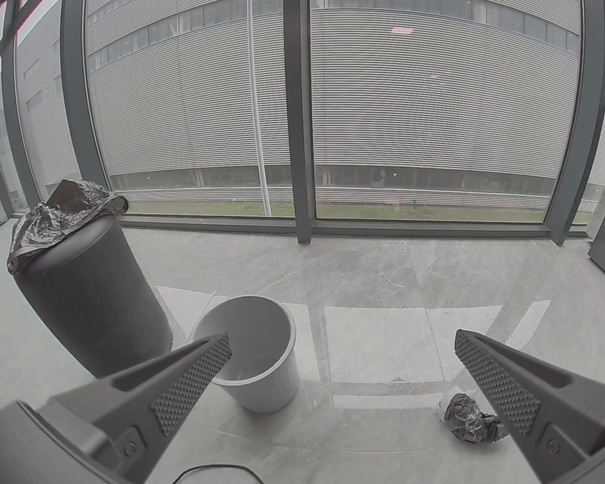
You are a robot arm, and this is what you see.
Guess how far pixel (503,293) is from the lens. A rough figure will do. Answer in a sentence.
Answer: The depth is 0.72m.
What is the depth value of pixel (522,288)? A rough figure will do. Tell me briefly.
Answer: Roughly 0.71m from the viewpoint.
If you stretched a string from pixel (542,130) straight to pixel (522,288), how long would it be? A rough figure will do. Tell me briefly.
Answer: Looks like 0.81m.
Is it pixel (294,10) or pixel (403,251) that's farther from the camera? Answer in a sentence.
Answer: I think pixel (403,251).
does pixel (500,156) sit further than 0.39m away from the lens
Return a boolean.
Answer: True
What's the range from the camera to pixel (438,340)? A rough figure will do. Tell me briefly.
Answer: 0.64m, roughly.
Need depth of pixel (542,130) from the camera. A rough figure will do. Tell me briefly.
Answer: Around 0.72m.
